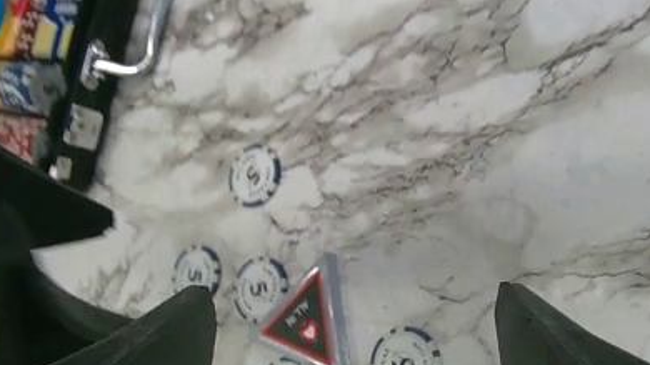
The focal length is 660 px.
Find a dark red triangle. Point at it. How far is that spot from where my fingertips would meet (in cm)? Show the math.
Where the fingertips would meet: at (354, 301), depth ≈ 14.9 cm
Dark red triangle: at (297, 327), depth ≈ 36.6 cm
Ahead = object depth - fingertip depth = 36.6 - 14.9 = 21.7 cm
Right of the fingertips ≈ -4.1 cm
Down from the fingertips ≈ 4.3 cm
Distance = √(ahead² + right² + down²) = √(21.7² + (-4.1)² + 4.3²) = 22.5 cm
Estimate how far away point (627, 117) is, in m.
0.302
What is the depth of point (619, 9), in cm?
31.3
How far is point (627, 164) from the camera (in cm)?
29.8
